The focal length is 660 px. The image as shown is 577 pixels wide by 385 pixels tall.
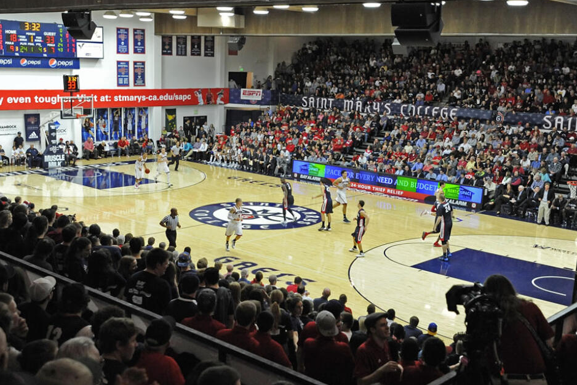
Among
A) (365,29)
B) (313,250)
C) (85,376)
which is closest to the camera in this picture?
(85,376)

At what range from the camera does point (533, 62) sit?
29.4m

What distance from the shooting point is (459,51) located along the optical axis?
106ft

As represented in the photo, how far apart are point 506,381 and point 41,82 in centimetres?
3072

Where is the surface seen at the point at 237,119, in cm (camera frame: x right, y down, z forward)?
(-307, -435, 3932)

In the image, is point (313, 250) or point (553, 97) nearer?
point (313, 250)

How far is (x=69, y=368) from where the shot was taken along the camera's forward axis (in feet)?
8.89

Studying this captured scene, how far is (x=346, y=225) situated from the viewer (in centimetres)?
2060

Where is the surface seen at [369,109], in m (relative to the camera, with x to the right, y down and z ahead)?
(3.82, -3.89, 31.40)

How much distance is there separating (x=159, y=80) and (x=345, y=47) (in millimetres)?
10458

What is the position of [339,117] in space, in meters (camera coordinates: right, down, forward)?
(2.51, -3.64, 32.48)

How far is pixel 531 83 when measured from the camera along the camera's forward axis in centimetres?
2847

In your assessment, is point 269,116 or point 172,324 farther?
point 269,116

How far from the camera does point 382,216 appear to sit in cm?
2209

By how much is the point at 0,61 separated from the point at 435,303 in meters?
23.9

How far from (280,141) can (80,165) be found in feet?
31.1

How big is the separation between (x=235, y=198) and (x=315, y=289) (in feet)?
34.7

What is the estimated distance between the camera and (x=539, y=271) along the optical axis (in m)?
16.2

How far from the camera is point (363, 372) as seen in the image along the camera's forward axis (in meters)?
5.04

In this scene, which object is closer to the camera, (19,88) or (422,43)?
(422,43)

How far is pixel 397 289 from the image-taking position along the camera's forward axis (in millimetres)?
14581

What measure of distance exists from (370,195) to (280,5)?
1850 cm

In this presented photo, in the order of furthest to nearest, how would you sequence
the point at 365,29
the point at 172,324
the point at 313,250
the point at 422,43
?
the point at 365,29, the point at 313,250, the point at 422,43, the point at 172,324
